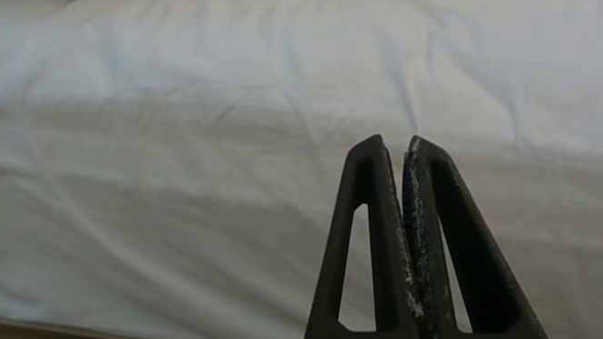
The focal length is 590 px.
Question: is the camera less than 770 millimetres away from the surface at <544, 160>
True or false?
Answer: True.

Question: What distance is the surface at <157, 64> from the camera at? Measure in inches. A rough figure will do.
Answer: 17 inches.

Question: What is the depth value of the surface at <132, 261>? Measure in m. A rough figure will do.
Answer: 0.48 metres.

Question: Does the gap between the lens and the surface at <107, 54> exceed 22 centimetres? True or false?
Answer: True.

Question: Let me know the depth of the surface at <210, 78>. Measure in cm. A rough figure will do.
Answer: 41 centimetres.

